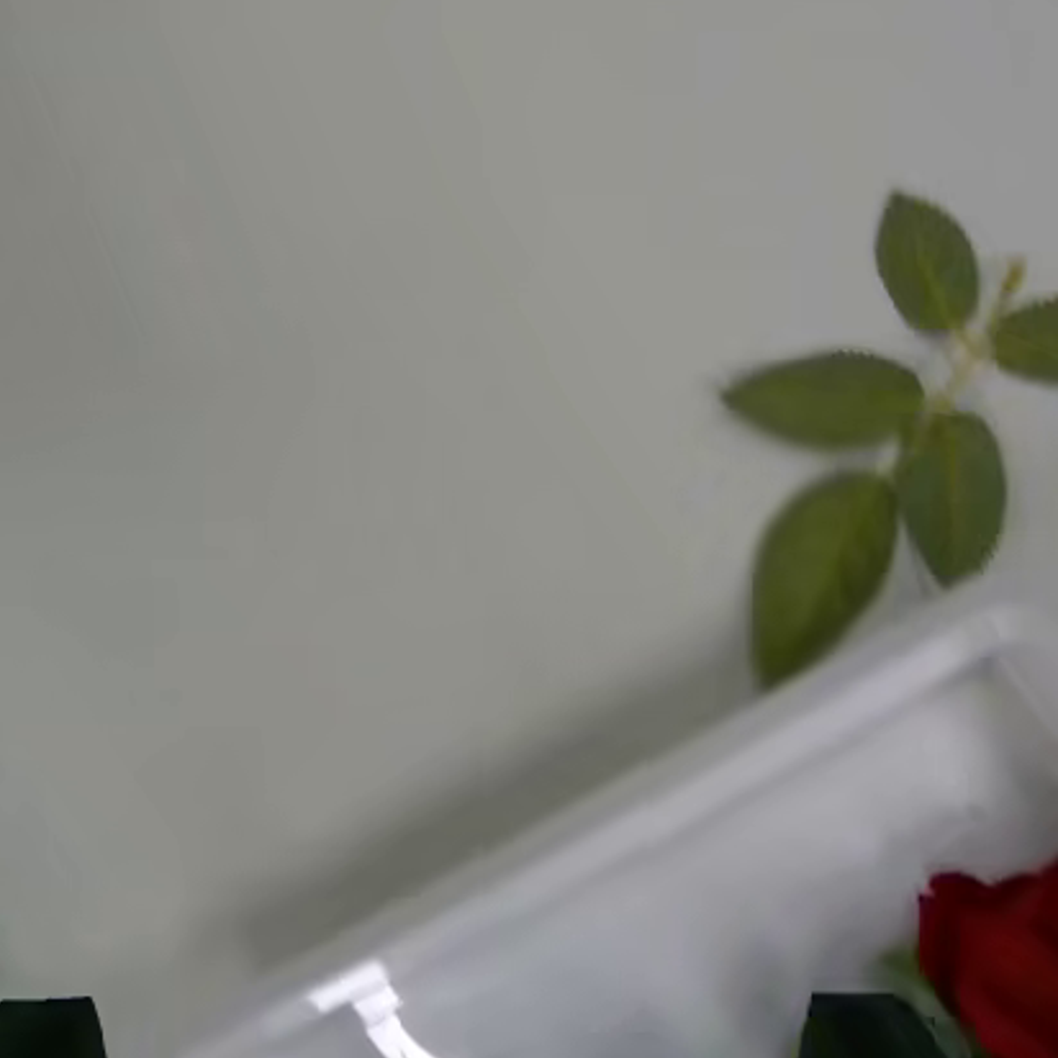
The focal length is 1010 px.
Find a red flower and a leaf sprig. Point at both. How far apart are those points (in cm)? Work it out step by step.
Red flower: at (995, 961), depth ≈ 29.7 cm
Leaf sprig: at (943, 476), depth ≈ 32.3 cm
Difference in the image plane ≈ 14.6 cm
Depth difference = 32.3 - 29.7 = 2.6 cm
Distance = √(difference in the image plane² + depth difference²) = √(14.6² + 2.6²) = 14.8 cm
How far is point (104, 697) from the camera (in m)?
0.388
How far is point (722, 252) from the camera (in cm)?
32.6
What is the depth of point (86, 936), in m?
0.407
